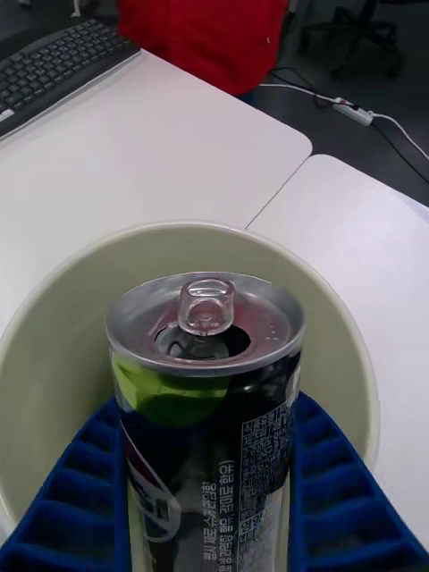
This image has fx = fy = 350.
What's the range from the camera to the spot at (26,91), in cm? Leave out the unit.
58.7
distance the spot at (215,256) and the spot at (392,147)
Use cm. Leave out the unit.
198.7
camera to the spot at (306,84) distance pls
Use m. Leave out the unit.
2.065
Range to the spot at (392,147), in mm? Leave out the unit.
1843
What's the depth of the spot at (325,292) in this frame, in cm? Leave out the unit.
21.8
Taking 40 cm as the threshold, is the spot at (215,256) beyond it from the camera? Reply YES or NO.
NO
